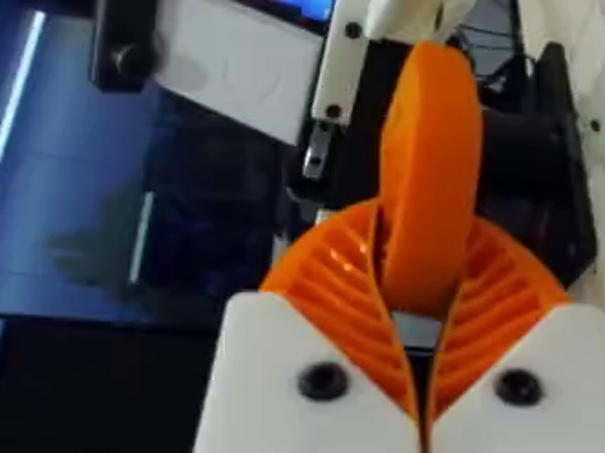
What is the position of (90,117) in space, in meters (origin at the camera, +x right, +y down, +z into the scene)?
(-0.981, -0.517, 3.354)

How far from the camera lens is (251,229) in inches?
129.83

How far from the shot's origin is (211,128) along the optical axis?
11.152ft

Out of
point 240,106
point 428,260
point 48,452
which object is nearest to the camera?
point 428,260

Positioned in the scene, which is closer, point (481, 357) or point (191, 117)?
point (481, 357)

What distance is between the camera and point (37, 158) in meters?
3.258

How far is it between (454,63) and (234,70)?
7.74 inches

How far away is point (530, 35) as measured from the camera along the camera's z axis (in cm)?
60.1

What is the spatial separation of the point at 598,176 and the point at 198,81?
0.867ft

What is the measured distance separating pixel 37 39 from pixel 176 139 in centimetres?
82.2

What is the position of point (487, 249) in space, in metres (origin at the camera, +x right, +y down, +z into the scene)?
(0.050, 0.006, 0.175)

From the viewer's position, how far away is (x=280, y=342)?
151 millimetres

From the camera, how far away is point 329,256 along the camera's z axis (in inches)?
6.86

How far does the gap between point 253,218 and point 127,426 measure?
1.864 m

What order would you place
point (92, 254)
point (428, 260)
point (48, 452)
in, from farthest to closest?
point (92, 254), point (48, 452), point (428, 260)

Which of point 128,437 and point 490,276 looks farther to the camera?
point 128,437

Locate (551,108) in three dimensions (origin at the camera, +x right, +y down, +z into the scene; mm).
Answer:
(194, -93, 500)

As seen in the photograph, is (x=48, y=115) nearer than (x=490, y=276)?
No

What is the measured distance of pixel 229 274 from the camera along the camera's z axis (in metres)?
3.241

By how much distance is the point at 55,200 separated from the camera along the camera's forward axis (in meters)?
3.234

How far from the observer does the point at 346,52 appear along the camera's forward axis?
31.3 cm

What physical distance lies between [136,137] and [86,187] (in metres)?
0.322

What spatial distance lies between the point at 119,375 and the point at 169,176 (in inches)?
73.43
